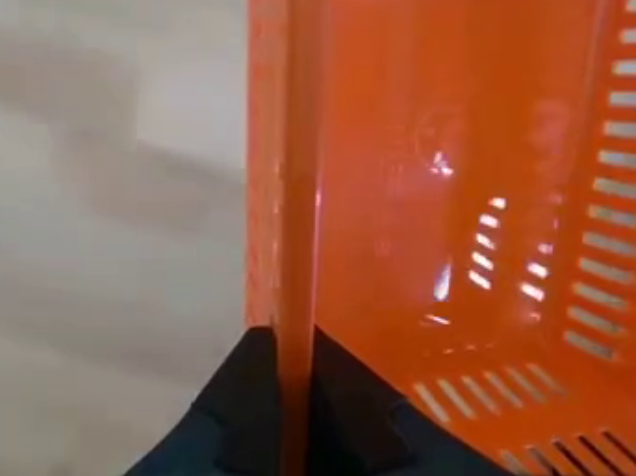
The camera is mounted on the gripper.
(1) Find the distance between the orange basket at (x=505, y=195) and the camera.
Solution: 221 millimetres
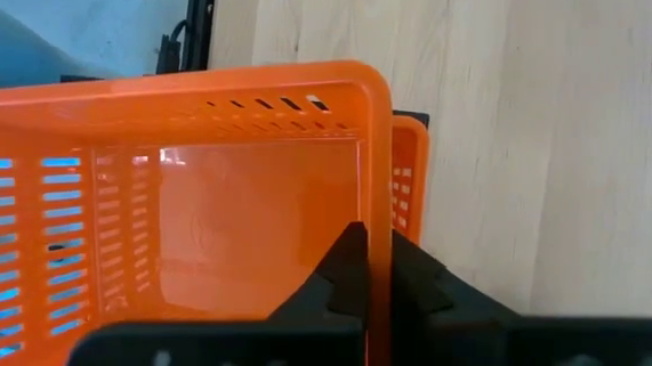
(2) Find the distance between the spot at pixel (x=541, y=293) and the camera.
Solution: 317 millimetres
